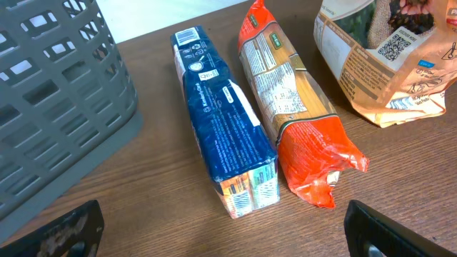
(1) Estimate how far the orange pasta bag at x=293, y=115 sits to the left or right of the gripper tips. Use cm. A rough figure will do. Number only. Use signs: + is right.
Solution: +6
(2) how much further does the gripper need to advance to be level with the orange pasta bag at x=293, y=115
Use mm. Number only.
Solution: 139
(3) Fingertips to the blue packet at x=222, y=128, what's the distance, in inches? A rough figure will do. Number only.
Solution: 5
